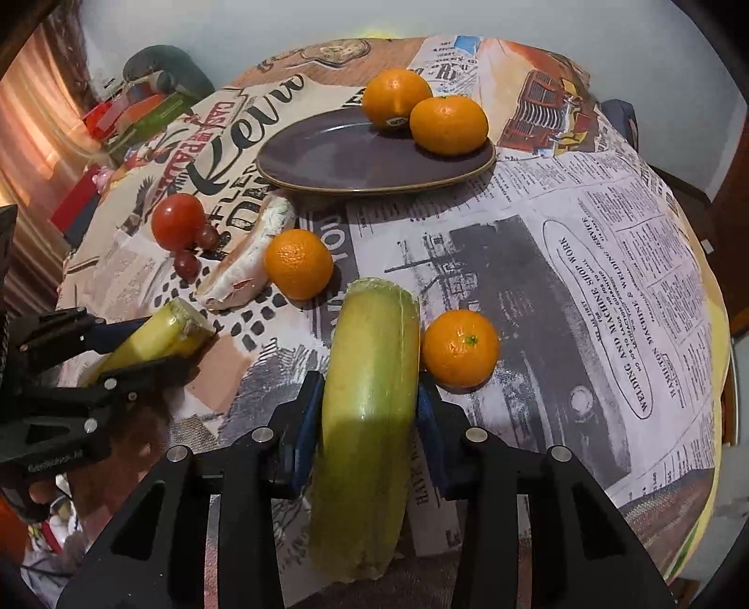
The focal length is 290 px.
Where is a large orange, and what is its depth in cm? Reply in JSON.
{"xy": [461, 343], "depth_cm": 10.9}
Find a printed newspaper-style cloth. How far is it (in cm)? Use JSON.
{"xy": [581, 256], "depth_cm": 13.9}
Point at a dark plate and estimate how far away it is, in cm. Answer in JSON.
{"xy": [334, 153], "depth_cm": 22.4}
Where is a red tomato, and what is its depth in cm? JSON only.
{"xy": [178, 219], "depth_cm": 18.4}
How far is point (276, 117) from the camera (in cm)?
30.3
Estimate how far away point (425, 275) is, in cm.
15.1
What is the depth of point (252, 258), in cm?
15.2
